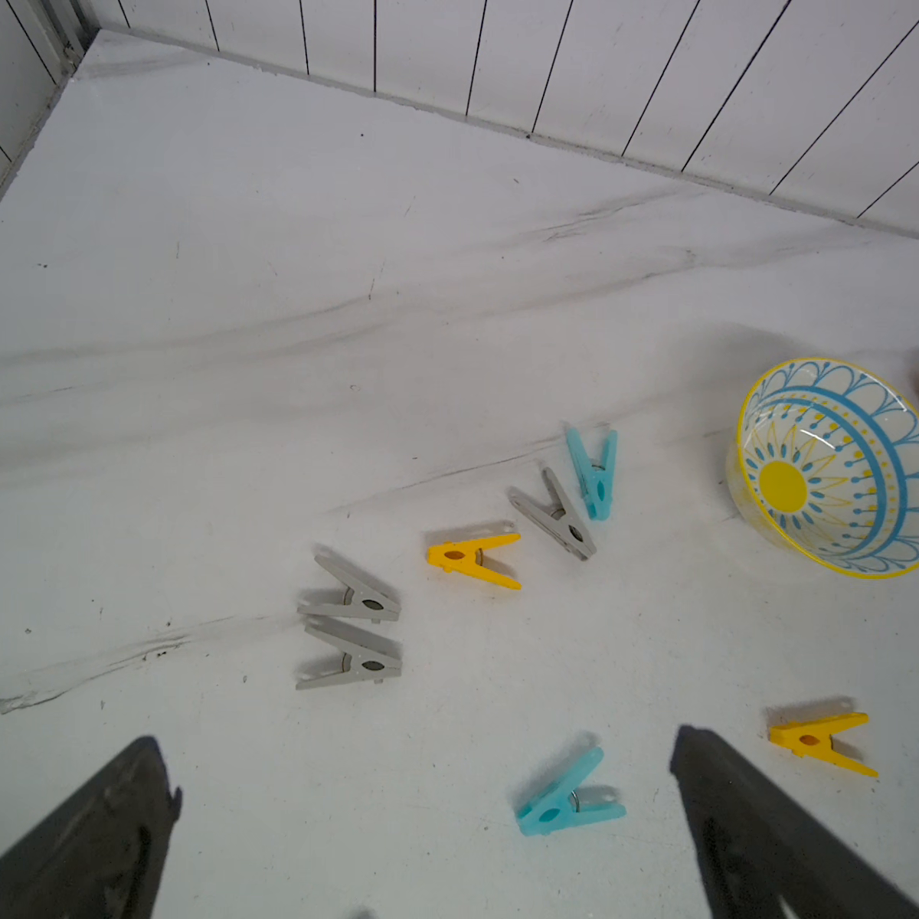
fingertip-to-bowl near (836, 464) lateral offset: Right: 272 millimeters
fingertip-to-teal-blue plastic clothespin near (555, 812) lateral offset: Right: 76 millimeters
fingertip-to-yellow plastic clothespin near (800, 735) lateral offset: Right: 218 millimeters
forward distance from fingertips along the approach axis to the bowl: 228 millimeters
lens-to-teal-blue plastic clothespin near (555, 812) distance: 264 millimeters
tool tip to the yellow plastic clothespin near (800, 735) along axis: 128 millimeters
